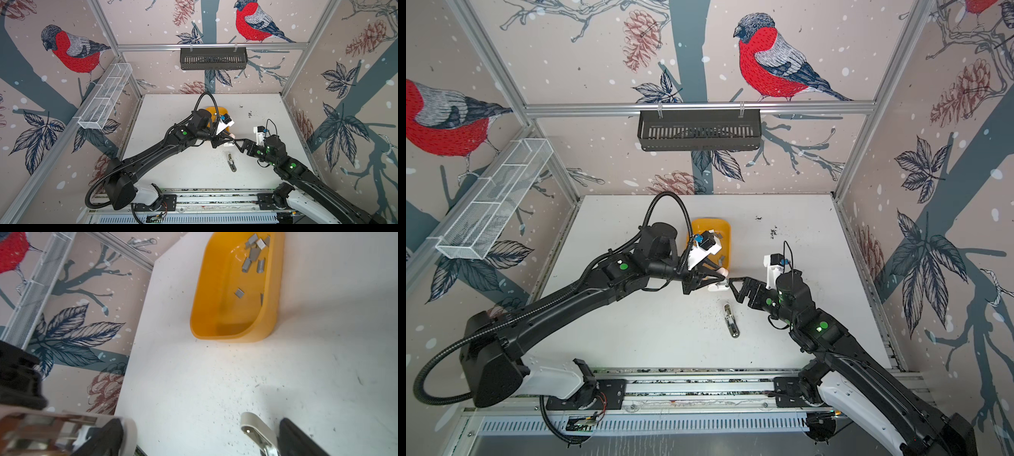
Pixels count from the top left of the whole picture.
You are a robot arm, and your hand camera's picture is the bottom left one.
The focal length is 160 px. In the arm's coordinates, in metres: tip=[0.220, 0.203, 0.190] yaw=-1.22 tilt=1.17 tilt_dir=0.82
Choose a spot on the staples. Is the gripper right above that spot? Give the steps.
Staples: at (253, 253)
Where the gripper would land: (303, 425)
Gap right in the image ≈ -0.006 m
Gap up in the image ≈ 0.296 m
Image right, in the arm's axes = (cos(yaw), sin(yaw)) = (cos(-1.22), sin(-1.22)) = (0.344, -0.939)
Image up, in the arm's axes = (-sin(yaw), cos(yaw)) = (0.939, 0.344)
Move = gap right * image right + gap up * image up = -0.006 * (0.344, -0.939) + 0.296 * (0.939, 0.344) = (0.276, 0.107) m
Goal = tip + move = (0.220, 0.203) + (0.276, 0.107) = (0.496, 0.310) m
Distance to move = sqrt(0.276^2 + 0.107^2) = 0.296 m
Lined up (within 0.02 m)? 0.296 >= 0.02, so no
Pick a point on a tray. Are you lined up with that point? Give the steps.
Tray: at (210, 292)
Where the gripper would land: (303, 425)
Gap right in the image ≈ -0.109 m
Gap up in the image ≈ 0.251 m
Image right, in the arm's axes = (cos(yaw), sin(yaw)) = (cos(-1.22), sin(-1.22)) = (0.344, -0.939)
Image up, in the arm's axes = (-sin(yaw), cos(yaw)) = (0.939, 0.344)
Move = gap right * image right + gap up * image up = -0.109 * (0.344, -0.939) + 0.251 * (0.939, 0.344) = (0.198, 0.189) m
Goal = tip + move = (0.220, 0.203) + (0.198, 0.189) = (0.418, 0.392) m
Distance to move = sqrt(0.198^2 + 0.189^2) = 0.274 m
Lined up (within 0.02 m)? 0.274 >= 0.02, so no
